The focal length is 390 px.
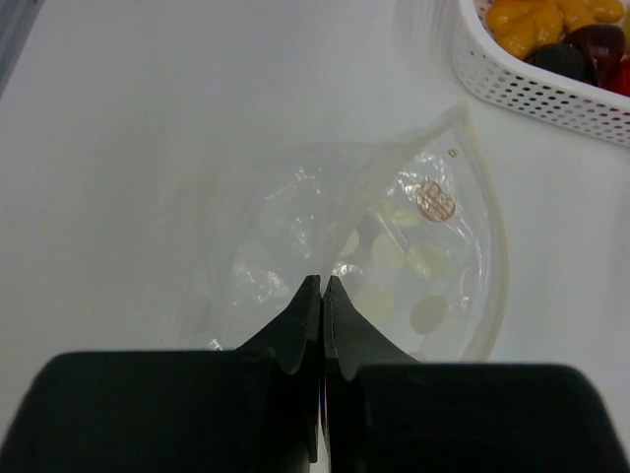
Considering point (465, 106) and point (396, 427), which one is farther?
point (465, 106)

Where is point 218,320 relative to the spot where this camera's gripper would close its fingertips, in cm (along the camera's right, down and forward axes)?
(-8.9, 5.3, 18.2)

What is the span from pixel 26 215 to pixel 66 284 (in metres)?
0.074

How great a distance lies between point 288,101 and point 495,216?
0.223m

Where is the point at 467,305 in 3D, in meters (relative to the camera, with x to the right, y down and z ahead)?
(0.131, 0.061, 0.342)

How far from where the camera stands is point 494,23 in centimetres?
37.3

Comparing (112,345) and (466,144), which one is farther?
(466,144)

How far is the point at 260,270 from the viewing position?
0.340 metres

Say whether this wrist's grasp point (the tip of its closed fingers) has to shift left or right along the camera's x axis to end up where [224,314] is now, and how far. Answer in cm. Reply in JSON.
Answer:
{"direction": "left", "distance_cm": 8.3}

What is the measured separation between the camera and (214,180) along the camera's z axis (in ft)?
1.152

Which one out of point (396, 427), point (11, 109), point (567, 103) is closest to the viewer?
point (396, 427)

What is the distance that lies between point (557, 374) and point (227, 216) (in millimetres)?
332

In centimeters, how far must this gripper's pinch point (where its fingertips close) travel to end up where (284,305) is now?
19.4

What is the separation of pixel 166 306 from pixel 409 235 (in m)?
0.224

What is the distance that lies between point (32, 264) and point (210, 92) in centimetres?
22.1

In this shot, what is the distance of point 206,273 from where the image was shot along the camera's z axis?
1.107 feet

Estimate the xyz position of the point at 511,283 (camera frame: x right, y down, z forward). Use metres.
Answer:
(0.174, 0.042, 0.347)

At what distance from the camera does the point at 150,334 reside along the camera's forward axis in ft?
1.073

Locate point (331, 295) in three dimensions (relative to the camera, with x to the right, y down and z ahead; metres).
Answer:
(0.004, 0.018, 0.120)

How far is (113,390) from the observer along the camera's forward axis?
0.107 ft

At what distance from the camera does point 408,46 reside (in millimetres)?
382

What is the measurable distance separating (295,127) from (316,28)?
0.357ft

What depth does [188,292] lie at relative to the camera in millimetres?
334

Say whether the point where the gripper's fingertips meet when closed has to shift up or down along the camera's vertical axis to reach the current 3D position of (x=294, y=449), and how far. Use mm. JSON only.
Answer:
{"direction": "down", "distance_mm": 17}

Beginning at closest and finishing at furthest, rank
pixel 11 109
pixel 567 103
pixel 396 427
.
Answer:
pixel 396 427 < pixel 567 103 < pixel 11 109

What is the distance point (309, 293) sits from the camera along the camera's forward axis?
4.78 inches

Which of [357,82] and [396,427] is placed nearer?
[396,427]
